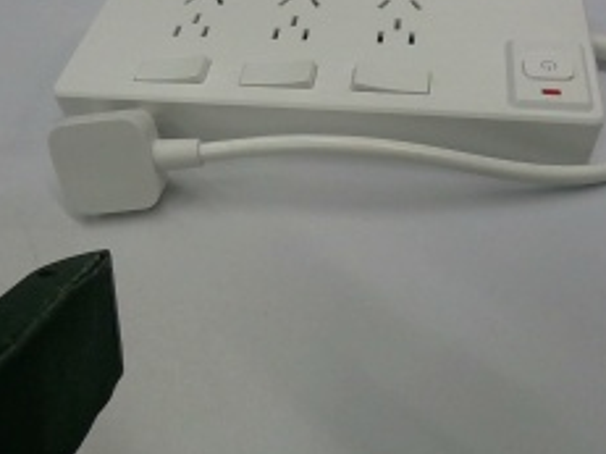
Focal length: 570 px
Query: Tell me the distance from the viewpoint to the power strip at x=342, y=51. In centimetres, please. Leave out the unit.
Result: 23.1
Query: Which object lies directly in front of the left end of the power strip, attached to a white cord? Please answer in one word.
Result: Plug
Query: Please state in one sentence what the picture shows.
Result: The picture shows a white power strip and a white plug with its cord on a pale surface, with part of a dark gripper at the lower left.
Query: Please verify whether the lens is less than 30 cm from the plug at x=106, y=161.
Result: Yes
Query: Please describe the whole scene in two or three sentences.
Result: A white power strip with several sockets, rocker switches and a separate power button lies on a plain, pale surface. In front of it is a white plug with rounded corners, whose white cord runs off to the right. A dark gripper finger is visible at the lower left.
